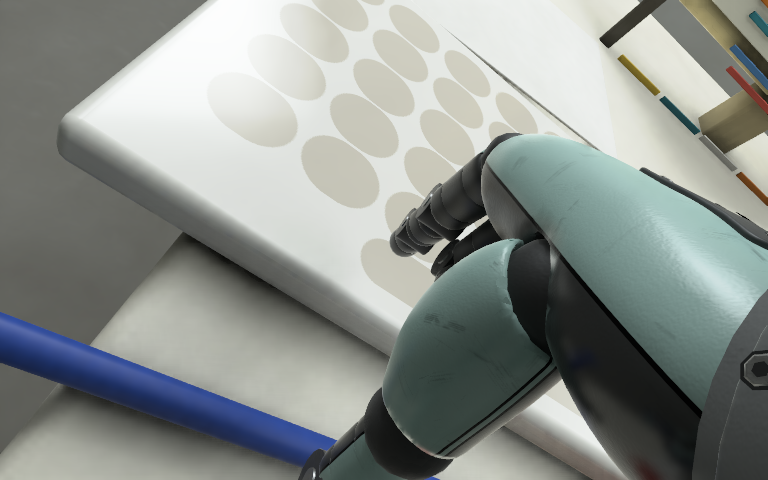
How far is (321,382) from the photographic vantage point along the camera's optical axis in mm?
246

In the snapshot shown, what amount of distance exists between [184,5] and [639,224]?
1530 millimetres

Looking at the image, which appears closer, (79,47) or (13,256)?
(13,256)

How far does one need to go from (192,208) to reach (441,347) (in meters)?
0.166

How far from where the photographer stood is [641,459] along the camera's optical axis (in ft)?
0.205

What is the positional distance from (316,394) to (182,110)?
0.498 feet

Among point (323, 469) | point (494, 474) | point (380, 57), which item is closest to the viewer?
point (323, 469)

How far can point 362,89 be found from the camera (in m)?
0.327

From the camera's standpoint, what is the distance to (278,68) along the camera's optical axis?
291 mm

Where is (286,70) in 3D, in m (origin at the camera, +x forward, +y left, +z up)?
(0.294, 0.058, 0.100)

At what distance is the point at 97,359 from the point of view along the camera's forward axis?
18.4 centimetres

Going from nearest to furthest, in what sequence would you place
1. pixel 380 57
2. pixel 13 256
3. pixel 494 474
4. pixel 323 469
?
pixel 323 469
pixel 494 474
pixel 380 57
pixel 13 256

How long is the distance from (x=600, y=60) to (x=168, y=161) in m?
0.671

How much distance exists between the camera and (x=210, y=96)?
0.831 feet

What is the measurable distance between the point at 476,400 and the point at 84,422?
16.4 centimetres

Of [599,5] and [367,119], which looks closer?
[367,119]

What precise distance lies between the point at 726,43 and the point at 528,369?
2.813 ft

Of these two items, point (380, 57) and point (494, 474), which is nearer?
point (494, 474)

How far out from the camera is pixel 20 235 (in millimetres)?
873

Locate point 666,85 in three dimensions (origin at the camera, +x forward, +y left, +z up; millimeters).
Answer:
(859, -487, 266)

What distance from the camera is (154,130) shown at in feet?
0.742

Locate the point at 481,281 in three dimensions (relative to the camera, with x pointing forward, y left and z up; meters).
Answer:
(0.090, -0.018, -0.008)

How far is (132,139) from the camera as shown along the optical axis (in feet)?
0.715
